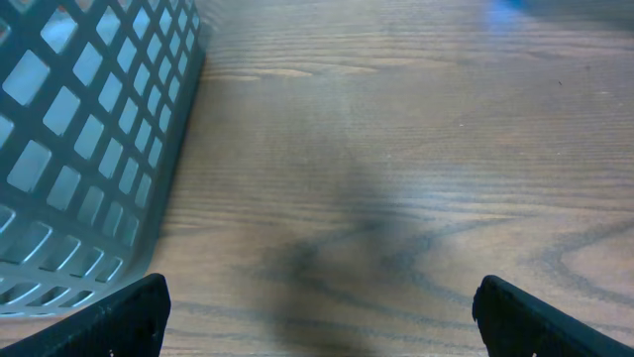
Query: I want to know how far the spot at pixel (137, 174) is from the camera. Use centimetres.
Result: 24.2
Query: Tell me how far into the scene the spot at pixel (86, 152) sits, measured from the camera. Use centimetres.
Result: 18.5
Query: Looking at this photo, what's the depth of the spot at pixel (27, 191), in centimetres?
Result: 15.0
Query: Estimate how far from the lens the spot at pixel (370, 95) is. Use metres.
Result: 0.341
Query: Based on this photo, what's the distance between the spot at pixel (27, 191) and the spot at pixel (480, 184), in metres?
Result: 0.306
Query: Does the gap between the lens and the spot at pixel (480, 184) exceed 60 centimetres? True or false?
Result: False
